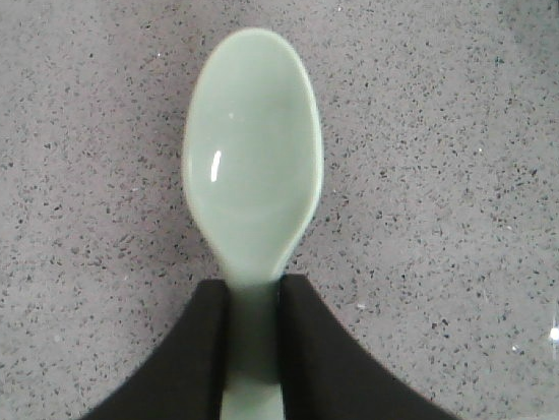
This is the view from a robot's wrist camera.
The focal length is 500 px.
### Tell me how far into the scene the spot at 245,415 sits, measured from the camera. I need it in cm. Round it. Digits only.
11

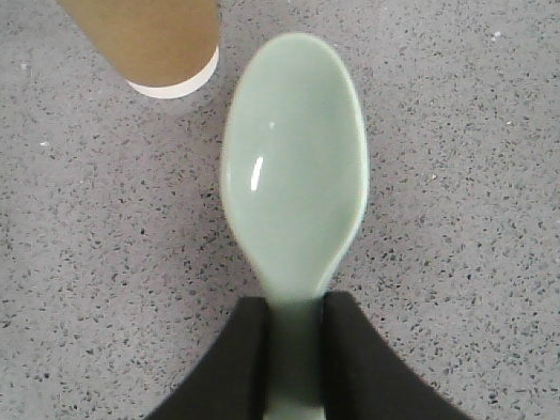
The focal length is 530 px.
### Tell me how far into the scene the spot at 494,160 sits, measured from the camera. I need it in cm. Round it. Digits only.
28

